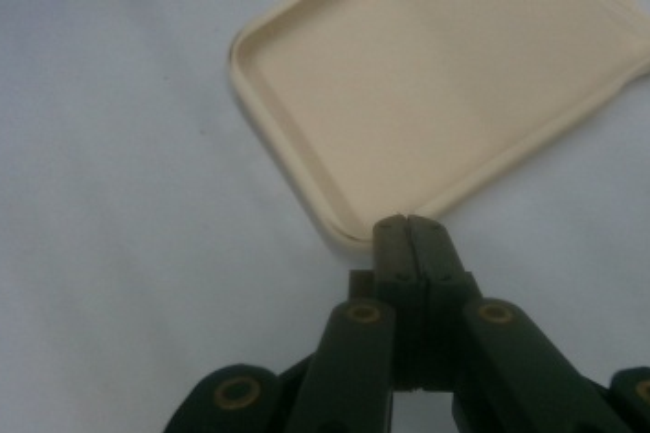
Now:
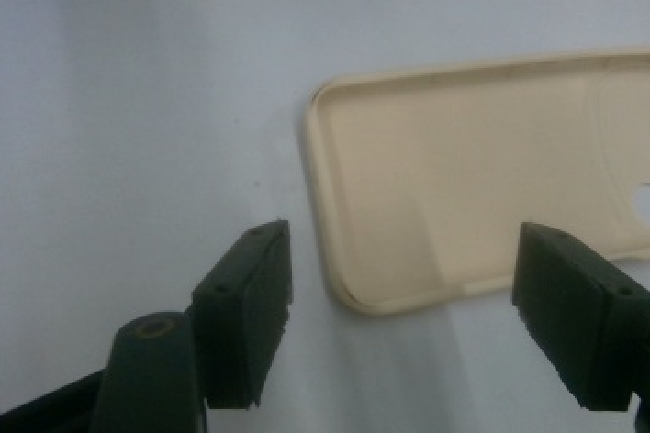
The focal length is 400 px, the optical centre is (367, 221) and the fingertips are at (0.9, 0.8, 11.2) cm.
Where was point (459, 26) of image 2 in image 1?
out of view
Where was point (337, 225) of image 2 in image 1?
[309, 176]
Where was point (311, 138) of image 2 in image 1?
[246, 99]
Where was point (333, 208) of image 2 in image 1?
[297, 161]
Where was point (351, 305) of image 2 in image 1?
[355, 245]
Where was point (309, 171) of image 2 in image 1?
[261, 134]
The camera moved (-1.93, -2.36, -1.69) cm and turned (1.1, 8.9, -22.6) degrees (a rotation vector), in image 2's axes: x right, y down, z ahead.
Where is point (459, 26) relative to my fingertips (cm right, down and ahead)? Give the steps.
In image 1: out of view, so can't triangulate
Depth by eye ≈ 15.5 cm
Right of the camera = (x - centre x) × depth / focal length = (459 - 367) × 15.5 / 400 = 3.6 cm
Down from the camera = (y - centre y) × depth / focal length = (26 - 221) × 15.5 / 400 = -7.6 cm
Offset = (right, down, depth) - fingertips = (3.6, -7.6, 15.5) - (0.9, 0.8, 11.2) = (2.7, -8.4, 4.3) cm
Between the fingers? no
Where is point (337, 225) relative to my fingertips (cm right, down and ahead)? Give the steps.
In image 1: (309, 176)
Lens distortion: small
Corrected for the turn = (309, 176) rotated by (-1.1, -8.9, 22.6) degrees = (267, 151)
Disparity in y = 151 - 225 = -74 px
Pixels from centre = 151 - 221 = -70 px
Depth = (focal length × move down - pixels from centre × move ahead) / disparity = (400 × (-2.36) - (-70) × (-1.69)) / (-74) = (-944 - 118.3) / (-74) = -1062.3 / (-74) = 14.4 cm
Right of the camera = (x - centre x) × depth / focal length = (337 - 367) × 14.4 / 400 = -1.1 cm
Down from the camera = (y - centre y) × depth / focal length = (225 - 221) × 14.4 / 400 = 0.1 cm
Offset = (right, down, depth) - fingertips = (-1.1, 0.1, 14.4) - (0.9, 0.8, 11.2) = (-2.0, -0.7, 3.2) cm
Between the fingers? no
